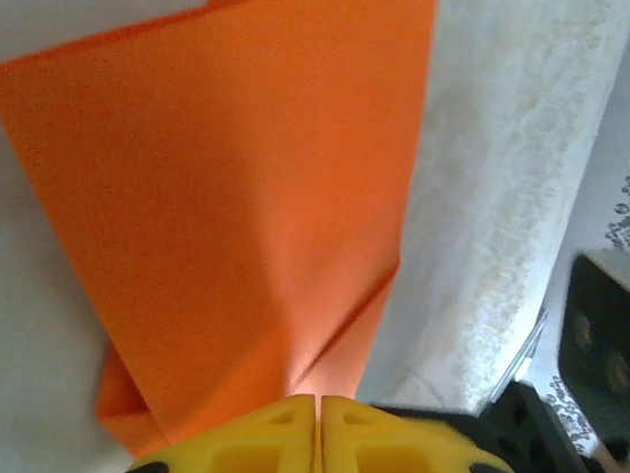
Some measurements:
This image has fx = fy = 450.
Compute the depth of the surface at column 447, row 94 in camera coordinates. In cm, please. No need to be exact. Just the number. 15
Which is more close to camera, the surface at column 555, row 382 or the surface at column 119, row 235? surface at column 119, row 235
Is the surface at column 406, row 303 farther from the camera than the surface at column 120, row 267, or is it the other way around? surface at column 406, row 303
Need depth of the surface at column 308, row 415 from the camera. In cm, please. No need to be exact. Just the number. 8
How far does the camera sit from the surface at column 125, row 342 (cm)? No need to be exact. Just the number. 8
